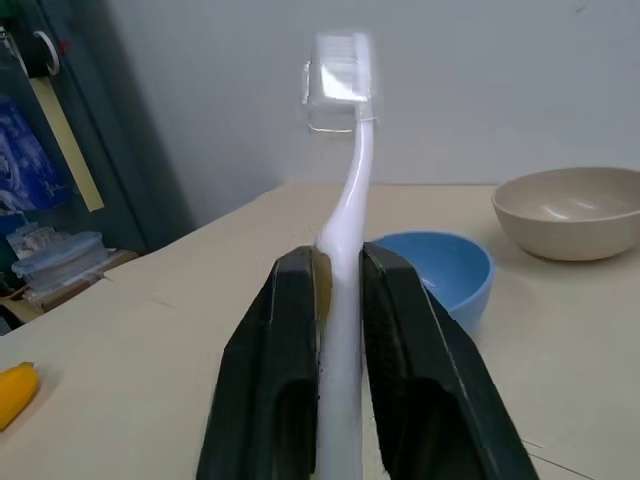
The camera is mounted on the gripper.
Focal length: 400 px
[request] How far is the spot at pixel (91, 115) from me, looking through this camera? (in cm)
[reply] 89.4
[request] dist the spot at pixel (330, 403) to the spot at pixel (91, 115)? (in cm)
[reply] 101.3
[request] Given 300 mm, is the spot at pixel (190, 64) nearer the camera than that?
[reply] no
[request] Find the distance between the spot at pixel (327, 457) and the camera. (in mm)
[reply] 74
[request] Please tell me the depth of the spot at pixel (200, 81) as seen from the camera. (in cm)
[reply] 86.2
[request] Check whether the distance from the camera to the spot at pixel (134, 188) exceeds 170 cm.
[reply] no
